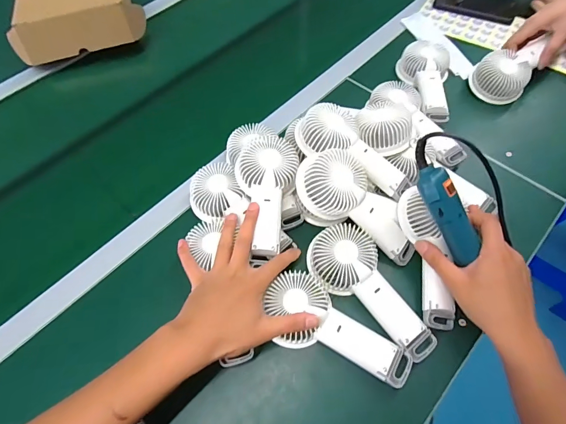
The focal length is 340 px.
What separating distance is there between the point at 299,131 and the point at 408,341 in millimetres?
301

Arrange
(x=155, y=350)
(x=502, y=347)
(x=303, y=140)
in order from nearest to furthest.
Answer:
(x=155, y=350) < (x=502, y=347) < (x=303, y=140)

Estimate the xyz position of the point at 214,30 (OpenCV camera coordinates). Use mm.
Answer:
(-196, -522, 981)

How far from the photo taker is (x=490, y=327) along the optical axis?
13.97 inches

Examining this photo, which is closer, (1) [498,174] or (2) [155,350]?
(2) [155,350]

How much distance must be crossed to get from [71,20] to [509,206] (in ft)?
2.721

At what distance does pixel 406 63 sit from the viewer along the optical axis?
0.599m

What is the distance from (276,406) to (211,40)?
3.146 ft

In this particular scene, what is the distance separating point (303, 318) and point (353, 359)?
72 mm

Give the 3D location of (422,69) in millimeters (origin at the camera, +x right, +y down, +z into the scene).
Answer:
(240, -246, 588)

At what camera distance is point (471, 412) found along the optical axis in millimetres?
876

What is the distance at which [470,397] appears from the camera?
0.880 meters

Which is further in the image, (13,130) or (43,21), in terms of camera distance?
(13,130)

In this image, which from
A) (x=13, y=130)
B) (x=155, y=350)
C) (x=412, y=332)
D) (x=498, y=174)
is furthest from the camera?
(x=13, y=130)

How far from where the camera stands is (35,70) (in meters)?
0.663

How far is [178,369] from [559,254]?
147.3 cm

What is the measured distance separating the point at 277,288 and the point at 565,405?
0.295m

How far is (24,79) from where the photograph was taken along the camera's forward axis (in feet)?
2.185

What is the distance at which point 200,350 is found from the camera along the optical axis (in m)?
0.325

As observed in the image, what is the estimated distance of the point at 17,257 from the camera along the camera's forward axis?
0.627 meters

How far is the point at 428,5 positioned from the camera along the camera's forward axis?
71.5 cm

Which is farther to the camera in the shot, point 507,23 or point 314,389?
point 507,23

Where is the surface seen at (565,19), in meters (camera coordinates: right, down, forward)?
(0.443, -0.302, 0.536)
